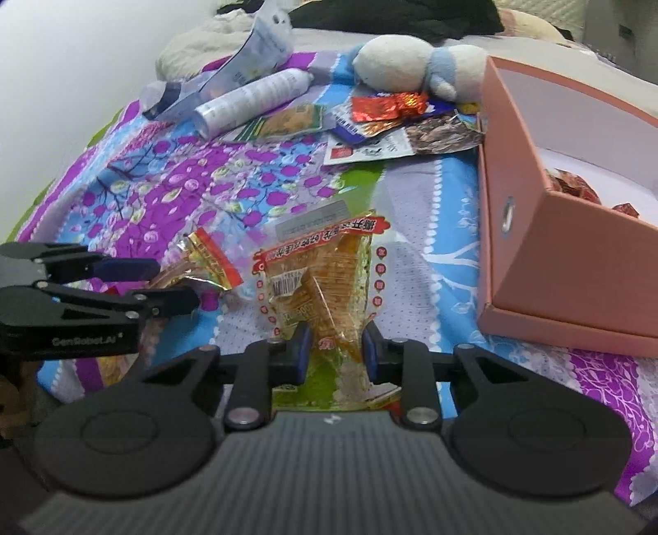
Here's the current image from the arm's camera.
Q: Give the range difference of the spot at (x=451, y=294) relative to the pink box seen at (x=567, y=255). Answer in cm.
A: 8.3 cm
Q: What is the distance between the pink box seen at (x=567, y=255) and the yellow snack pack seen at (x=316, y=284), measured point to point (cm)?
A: 12.9 cm
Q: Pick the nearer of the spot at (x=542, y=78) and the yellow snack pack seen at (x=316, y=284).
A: the yellow snack pack seen at (x=316, y=284)
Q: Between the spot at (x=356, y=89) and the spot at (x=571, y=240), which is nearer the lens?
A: the spot at (x=571, y=240)
